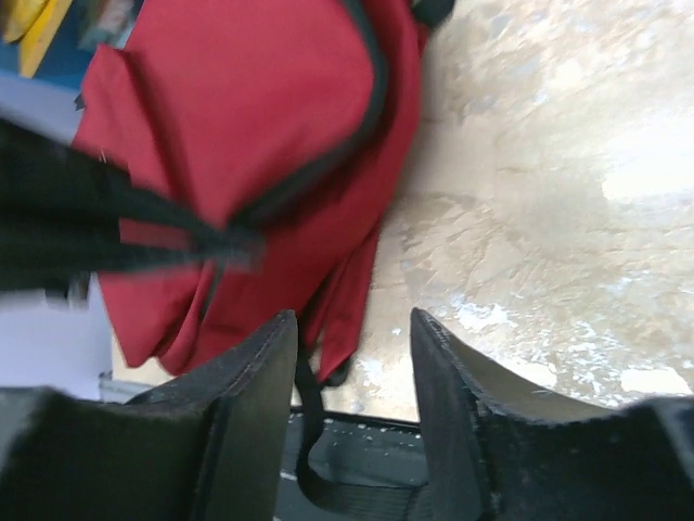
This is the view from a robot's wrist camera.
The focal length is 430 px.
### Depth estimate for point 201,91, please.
about 0.313 meters

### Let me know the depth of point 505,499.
about 0.062 meters

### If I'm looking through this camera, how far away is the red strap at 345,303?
about 0.368 meters

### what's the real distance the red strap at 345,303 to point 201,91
about 0.200 meters

